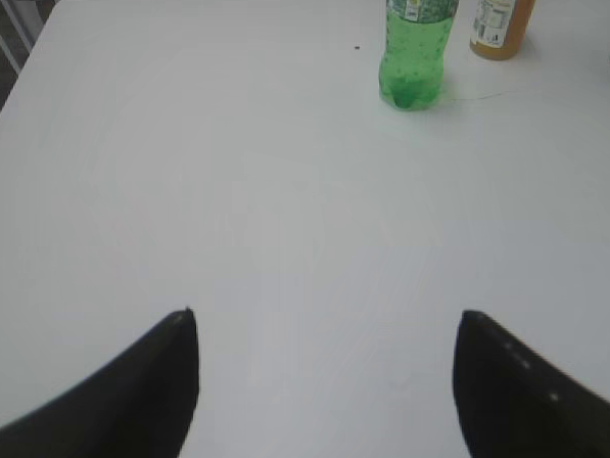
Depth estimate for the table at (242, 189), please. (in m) 0.437 m.
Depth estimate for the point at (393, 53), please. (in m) 0.464 m.
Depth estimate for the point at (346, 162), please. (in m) 0.459 m.
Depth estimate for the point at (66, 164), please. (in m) 0.450 m.
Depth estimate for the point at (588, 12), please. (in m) 0.621 m.
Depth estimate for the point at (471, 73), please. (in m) 0.542 m.
